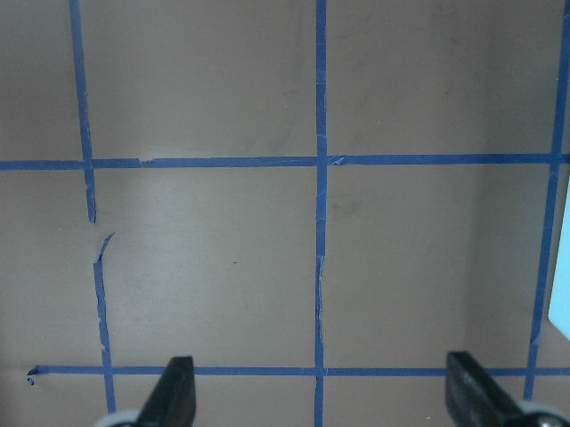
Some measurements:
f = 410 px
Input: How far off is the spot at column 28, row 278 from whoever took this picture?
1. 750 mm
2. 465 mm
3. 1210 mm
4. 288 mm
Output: 2. 465 mm
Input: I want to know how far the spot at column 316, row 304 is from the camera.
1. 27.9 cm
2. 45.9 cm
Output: 2. 45.9 cm
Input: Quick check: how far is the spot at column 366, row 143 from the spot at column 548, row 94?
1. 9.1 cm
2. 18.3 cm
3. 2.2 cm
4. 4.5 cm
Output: 2. 18.3 cm
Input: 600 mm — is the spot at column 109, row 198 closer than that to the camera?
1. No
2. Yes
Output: 2. Yes
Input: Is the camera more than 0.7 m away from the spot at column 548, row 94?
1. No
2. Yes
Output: 1. No
